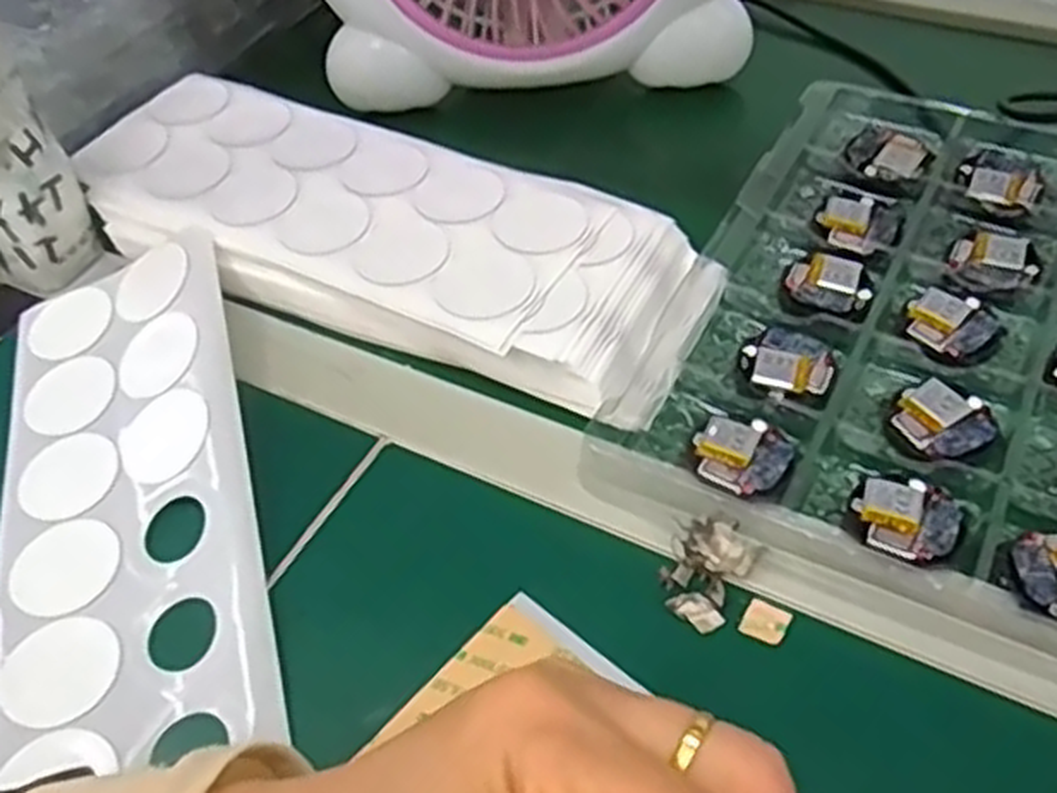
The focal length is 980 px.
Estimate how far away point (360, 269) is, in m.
0.471
